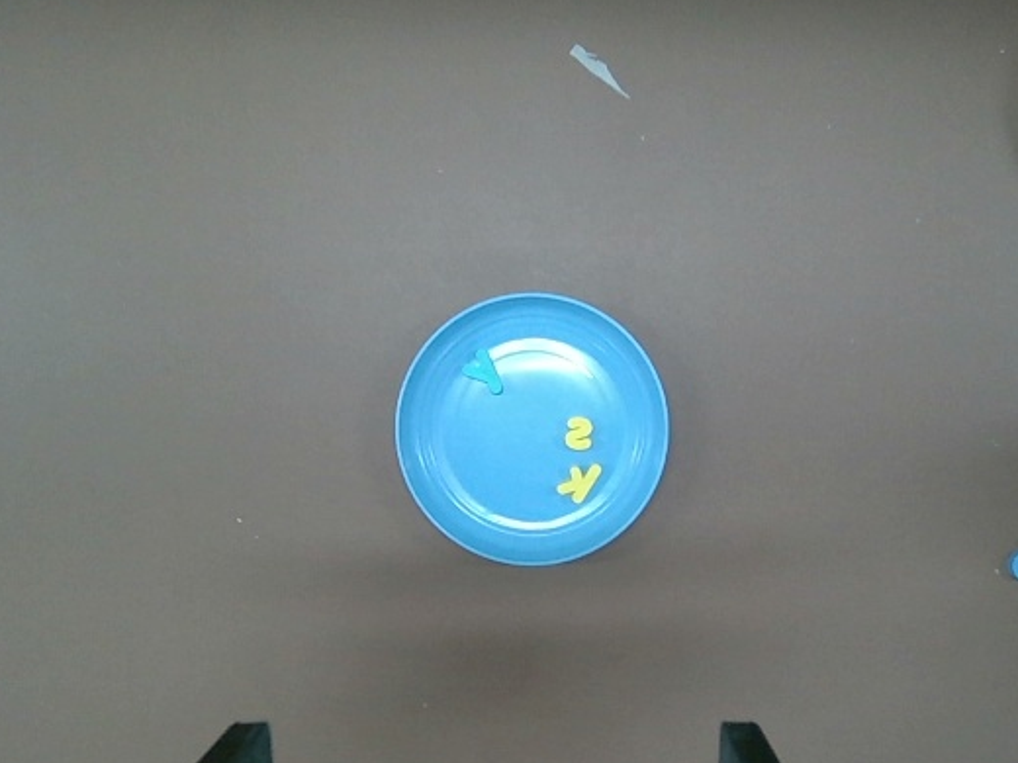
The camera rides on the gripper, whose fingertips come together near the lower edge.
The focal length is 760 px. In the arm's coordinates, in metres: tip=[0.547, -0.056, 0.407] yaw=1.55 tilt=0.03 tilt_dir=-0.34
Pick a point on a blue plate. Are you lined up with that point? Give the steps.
Blue plate: at (533, 429)
Spot straight below the gripper: (539, 470)
Offset right in the image ≈ -0.004 m
Offset up in the image ≈ 0.031 m
Image right, in the arm's axes = (cos(yaw), sin(yaw)) = (cos(1.55), sin(1.55)) = (0.021, 1.000)
Image up, in the arm's axes = (-sin(yaw), cos(yaw)) = (-1.000, 0.021)
Move = offset right * image right + offset up * image up = -0.004 * (0.021, 1.000) + 0.031 * (-1.000, 0.021) = (-0.031, -0.003) m
Target = tip + move = (0.547, -0.056) + (-0.031, -0.003) = (0.516, -0.059) m
Length of the move = sqrt((-0.031)^2 + (-0.003)^2) = 0.031 m
Lined up (within 0.02 m)? 0.031 >= 0.02, so no
